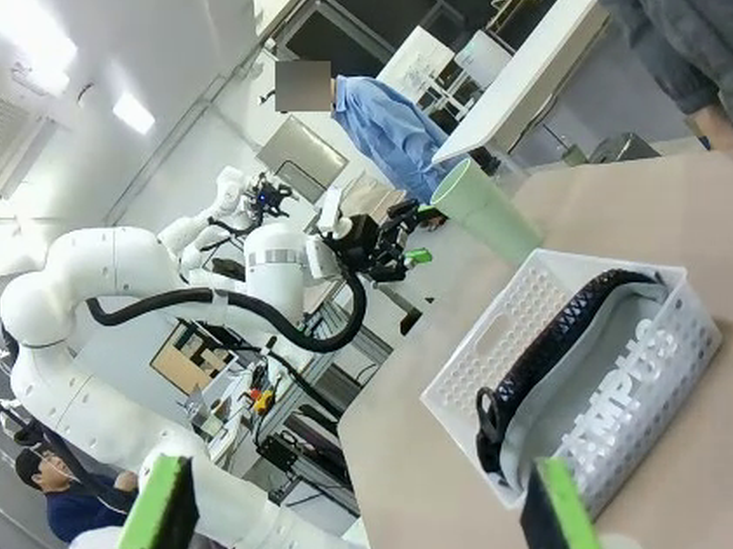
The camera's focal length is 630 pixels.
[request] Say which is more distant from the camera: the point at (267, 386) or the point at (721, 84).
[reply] the point at (267, 386)
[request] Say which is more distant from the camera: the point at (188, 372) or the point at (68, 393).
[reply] the point at (188, 372)
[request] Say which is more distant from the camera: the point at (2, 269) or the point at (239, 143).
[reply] the point at (239, 143)
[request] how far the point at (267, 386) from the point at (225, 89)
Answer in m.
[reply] about 3.63 meters
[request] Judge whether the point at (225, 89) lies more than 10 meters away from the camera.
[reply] no
